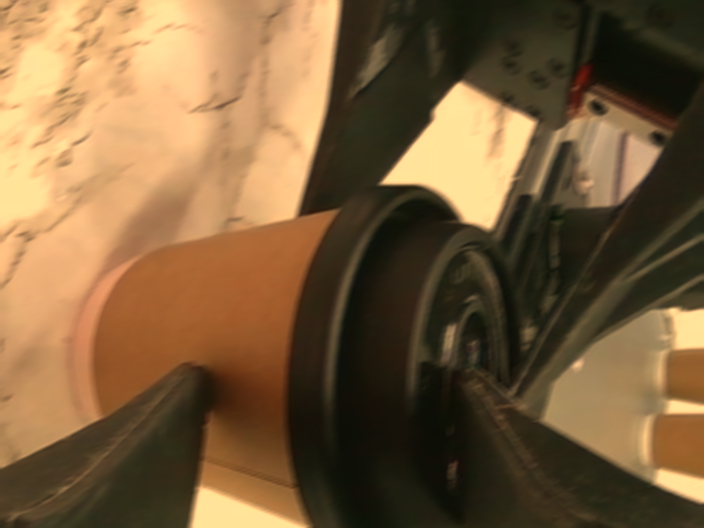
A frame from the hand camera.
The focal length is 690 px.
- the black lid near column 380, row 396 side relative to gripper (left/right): right
